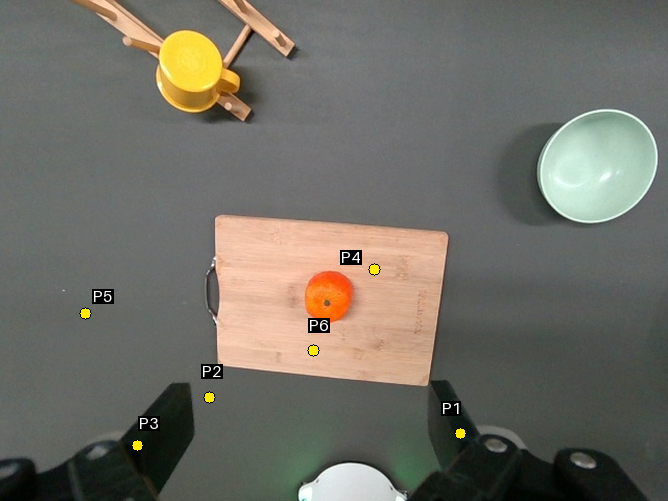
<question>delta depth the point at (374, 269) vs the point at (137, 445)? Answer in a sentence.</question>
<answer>It's 0.46 meters deeper.</answer>
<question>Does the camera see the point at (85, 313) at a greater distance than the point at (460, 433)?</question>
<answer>yes</answer>
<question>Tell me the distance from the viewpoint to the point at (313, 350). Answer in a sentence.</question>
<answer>I'd estimate 0.62 meters.</answer>
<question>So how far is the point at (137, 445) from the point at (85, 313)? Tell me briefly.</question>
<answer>Best guess: 0.63 meters.</answer>
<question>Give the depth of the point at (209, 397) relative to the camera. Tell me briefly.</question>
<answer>Close to 0.66 meters.</answer>
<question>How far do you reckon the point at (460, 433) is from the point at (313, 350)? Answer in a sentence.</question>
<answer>I get 0.51 meters.</answer>
